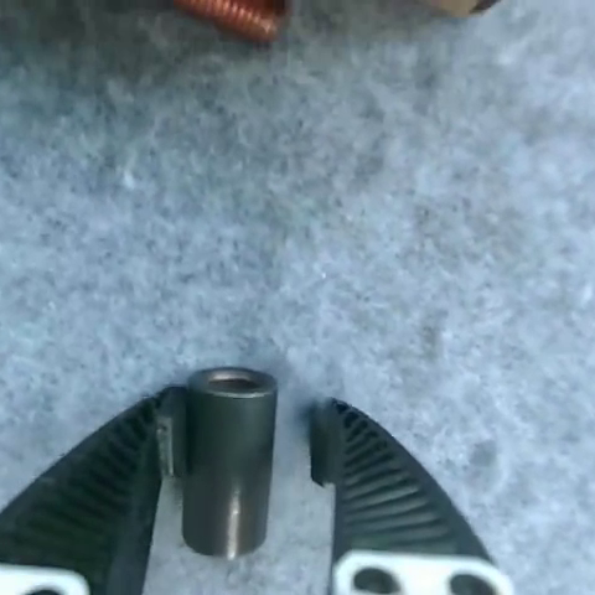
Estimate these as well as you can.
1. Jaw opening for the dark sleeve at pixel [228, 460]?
around 1.7 centimeters
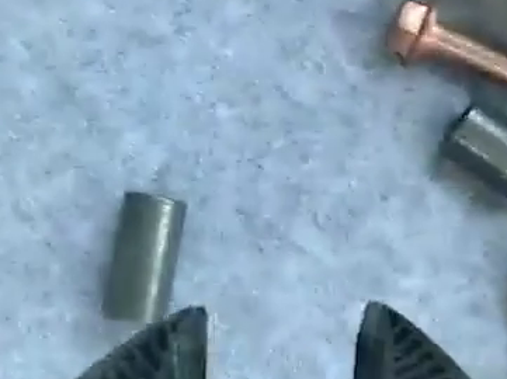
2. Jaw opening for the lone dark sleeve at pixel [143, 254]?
around 1.8 centimeters
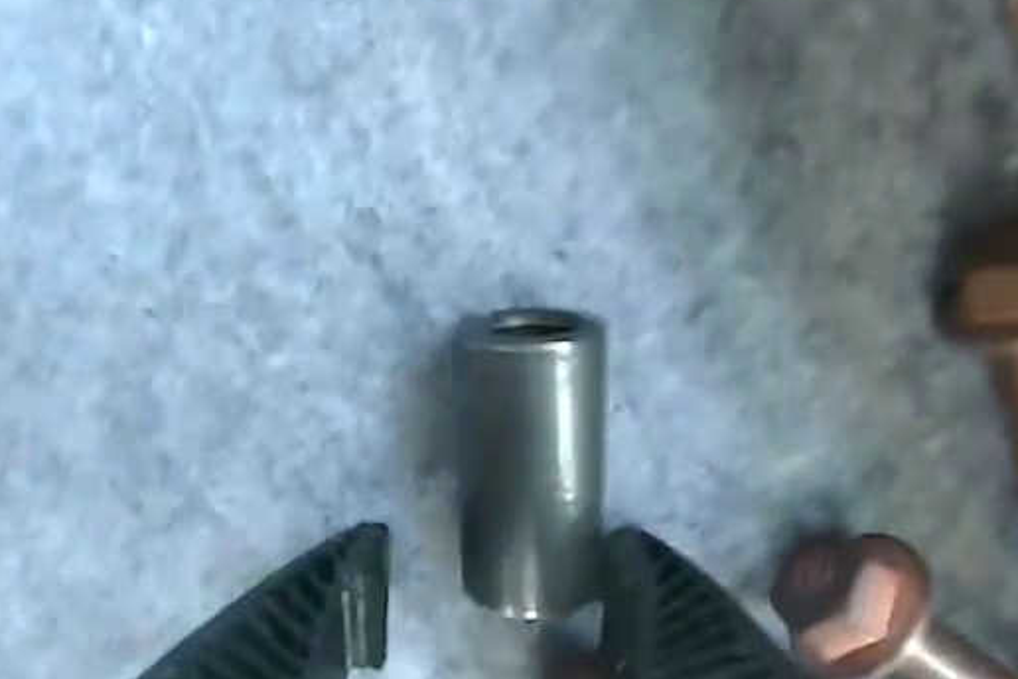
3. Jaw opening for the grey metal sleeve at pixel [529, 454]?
around 1.7 centimeters
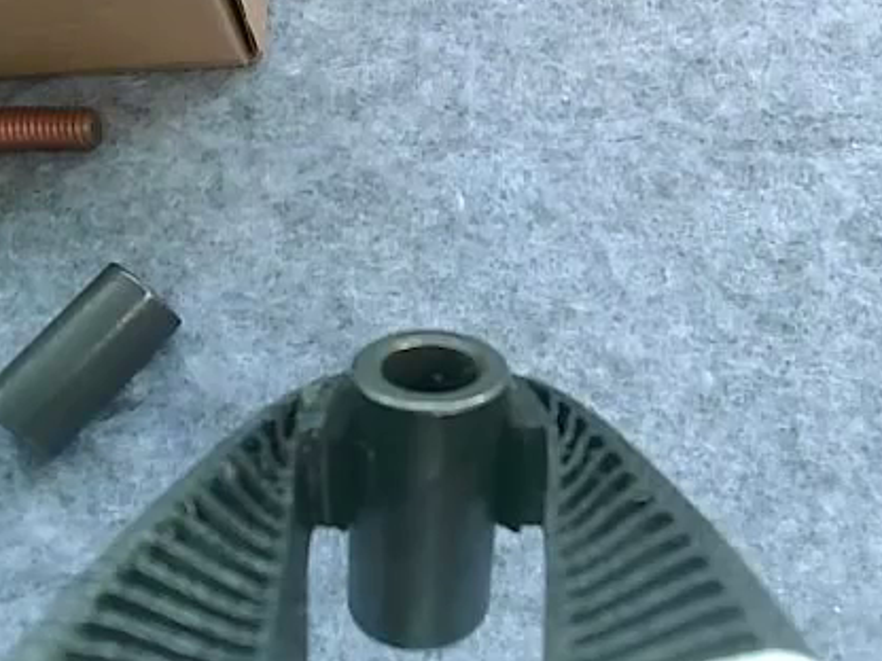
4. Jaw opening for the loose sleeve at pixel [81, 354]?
around 1.8 centimeters
